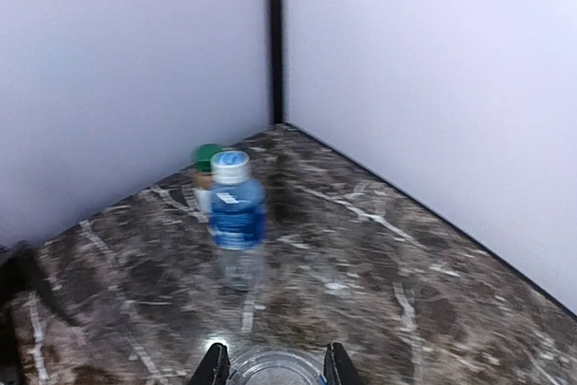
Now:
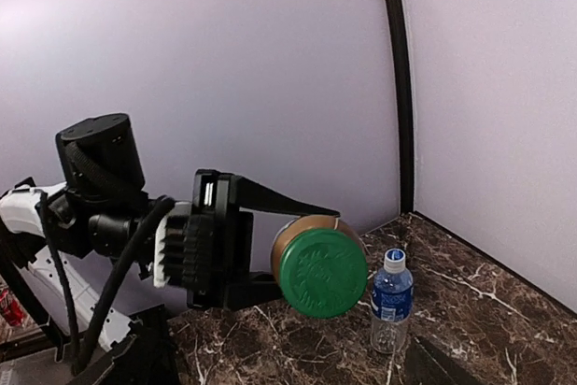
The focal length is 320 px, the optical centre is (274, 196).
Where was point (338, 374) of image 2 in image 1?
[184, 318]
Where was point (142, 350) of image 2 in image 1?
on the gripper
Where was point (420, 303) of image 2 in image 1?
[286, 226]
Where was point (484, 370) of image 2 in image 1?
[370, 310]
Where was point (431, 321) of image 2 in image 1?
[300, 249]
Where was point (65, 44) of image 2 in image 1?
out of view
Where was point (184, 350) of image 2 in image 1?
[20, 301]
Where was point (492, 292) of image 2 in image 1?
[376, 214]
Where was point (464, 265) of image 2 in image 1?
[343, 183]
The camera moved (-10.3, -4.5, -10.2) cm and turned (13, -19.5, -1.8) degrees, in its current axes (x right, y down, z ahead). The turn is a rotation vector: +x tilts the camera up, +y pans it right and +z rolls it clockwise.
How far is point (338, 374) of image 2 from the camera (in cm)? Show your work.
Same point in image 1: (184, 318)
Lens distortion: too large to triangulate
Depth ≈ 48.0 cm
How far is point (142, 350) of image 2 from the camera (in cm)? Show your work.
Same point in image 1: it moves with the camera, so can't triangulate
Depth ≈ 8.9 cm
